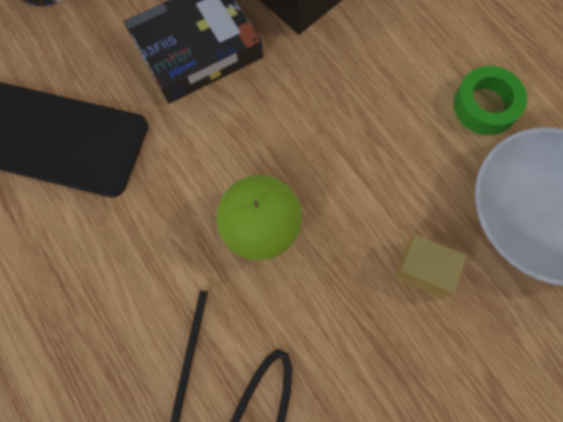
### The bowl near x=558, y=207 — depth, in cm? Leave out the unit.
39.4

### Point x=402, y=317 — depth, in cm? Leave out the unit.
37.8

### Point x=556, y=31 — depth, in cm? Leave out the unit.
44.2

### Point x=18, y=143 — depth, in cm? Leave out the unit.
41.7

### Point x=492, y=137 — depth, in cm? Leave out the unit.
41.6

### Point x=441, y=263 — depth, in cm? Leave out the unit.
35.9

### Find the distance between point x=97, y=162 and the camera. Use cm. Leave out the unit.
41.1

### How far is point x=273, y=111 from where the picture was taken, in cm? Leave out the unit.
42.8

